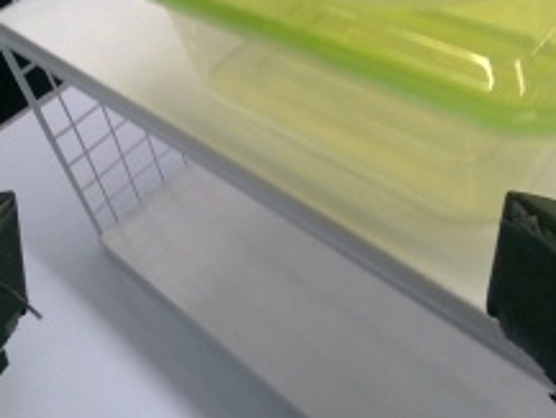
- Give me the range from the camera to the spot at (x=129, y=88). In inches, please.
- 9 inches
- how far is it the spot at (x=1, y=88) to the spot at (x=155, y=8)
In inches, please.
- 29 inches
- quick q: the spot at (x=490, y=378) farther from cam than the spot at (x=1, y=88)?
- no
- So how far away from us is the spot at (x=541, y=324) in this picture? In inches, please.
- 3 inches
- I'd like the distance from the camera to the spot at (x=116, y=116). In inches, please.
- 20 inches
- Is it the case that the spot at (x=403, y=334) is closer to the camera than the spot at (x=155, y=8)?
- no
